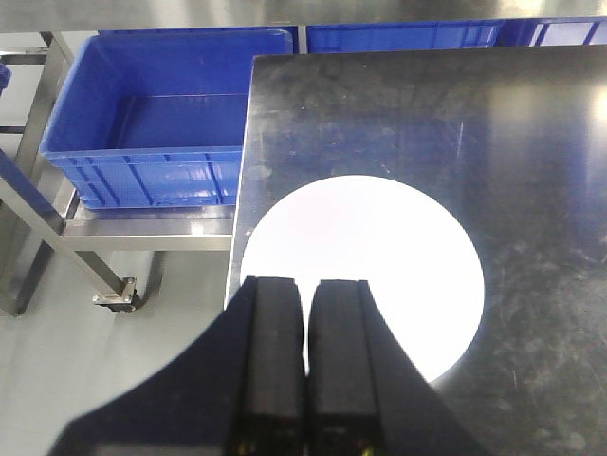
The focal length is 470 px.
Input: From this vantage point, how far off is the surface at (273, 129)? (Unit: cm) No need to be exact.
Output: 47 cm.
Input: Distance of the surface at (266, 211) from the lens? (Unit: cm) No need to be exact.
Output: 42 cm.
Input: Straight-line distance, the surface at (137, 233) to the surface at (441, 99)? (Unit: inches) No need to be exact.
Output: 24 in.
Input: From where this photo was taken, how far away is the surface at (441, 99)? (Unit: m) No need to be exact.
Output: 0.48 m.
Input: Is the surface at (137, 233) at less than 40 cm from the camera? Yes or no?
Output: No.
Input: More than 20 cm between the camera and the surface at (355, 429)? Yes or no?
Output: No.
